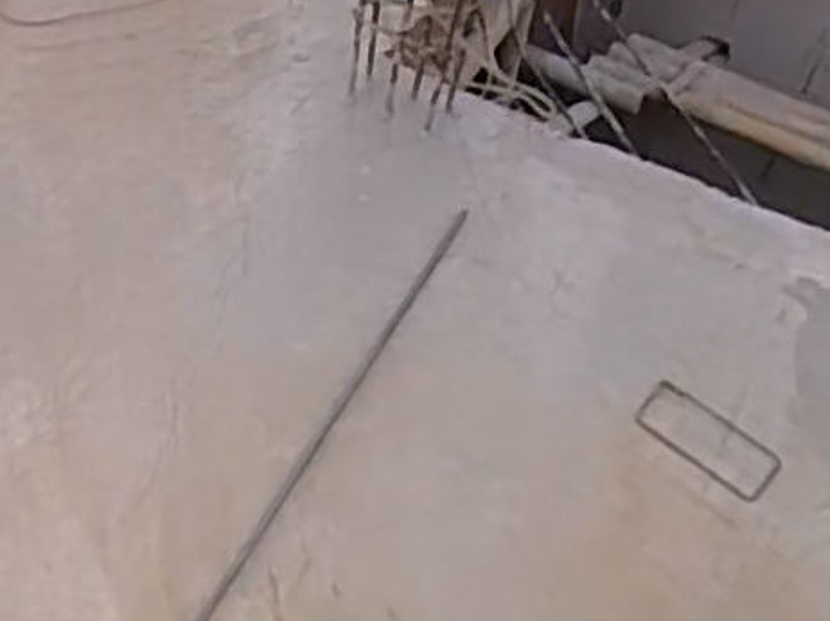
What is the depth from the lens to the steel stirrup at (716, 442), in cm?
122.7
